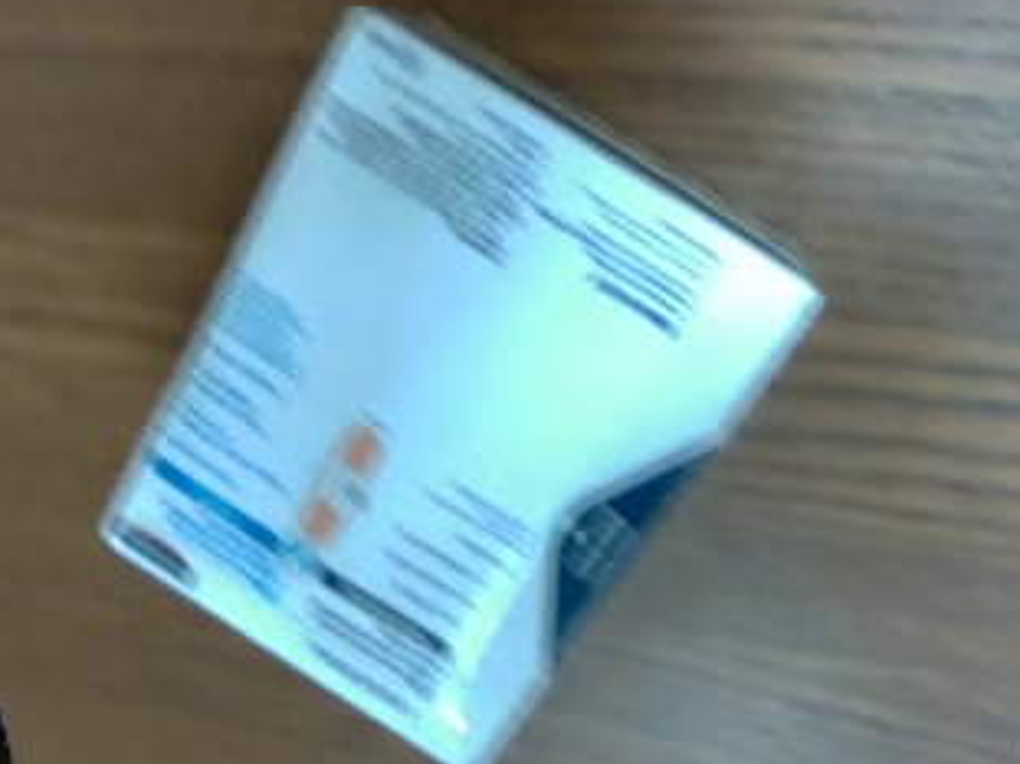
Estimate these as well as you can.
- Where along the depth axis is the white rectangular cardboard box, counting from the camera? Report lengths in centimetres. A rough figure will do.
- 17 cm
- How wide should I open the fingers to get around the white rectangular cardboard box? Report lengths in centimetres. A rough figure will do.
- 8 cm
